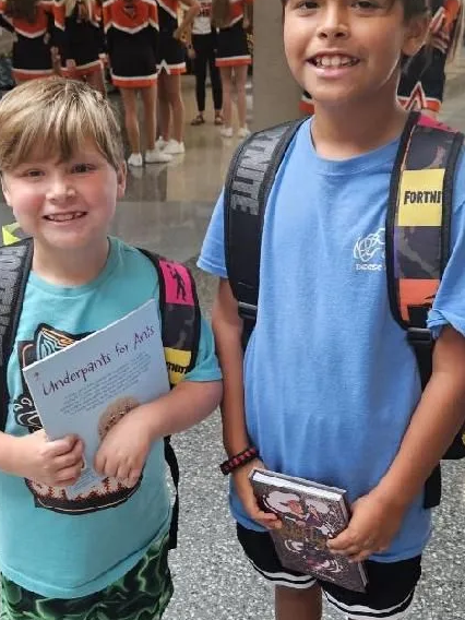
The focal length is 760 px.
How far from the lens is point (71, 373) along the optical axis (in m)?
1.03

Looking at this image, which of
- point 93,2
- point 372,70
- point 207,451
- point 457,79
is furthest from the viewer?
point 457,79

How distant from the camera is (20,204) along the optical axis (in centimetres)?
110

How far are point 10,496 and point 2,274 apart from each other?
0.37 m

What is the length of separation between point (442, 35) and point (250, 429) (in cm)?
431

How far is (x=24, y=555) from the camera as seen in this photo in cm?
125

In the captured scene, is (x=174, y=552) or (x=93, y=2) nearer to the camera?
(x=174, y=552)

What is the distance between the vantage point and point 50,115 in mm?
1077

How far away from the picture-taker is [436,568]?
2.09 meters

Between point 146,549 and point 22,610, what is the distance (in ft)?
0.78

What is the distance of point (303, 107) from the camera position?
590cm

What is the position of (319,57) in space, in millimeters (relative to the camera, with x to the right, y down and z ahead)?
(125, -361, 1122)

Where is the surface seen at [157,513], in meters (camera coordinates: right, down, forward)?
(-0.14, 0.38, 1.37)

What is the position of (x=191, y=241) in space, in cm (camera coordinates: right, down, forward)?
(-27, -44, 501)

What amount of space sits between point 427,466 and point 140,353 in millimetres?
483

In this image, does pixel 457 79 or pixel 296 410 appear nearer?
pixel 296 410

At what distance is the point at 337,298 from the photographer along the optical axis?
1.18m

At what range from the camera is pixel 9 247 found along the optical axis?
1200 millimetres

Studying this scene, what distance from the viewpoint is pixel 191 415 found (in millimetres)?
1217

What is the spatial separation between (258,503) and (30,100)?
2.38 feet

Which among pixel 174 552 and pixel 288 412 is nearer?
pixel 288 412

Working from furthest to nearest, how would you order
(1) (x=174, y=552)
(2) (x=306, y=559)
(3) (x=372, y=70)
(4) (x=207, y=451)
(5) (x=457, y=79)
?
(5) (x=457, y=79)
(4) (x=207, y=451)
(1) (x=174, y=552)
(2) (x=306, y=559)
(3) (x=372, y=70)

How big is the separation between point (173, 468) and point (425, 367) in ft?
1.84
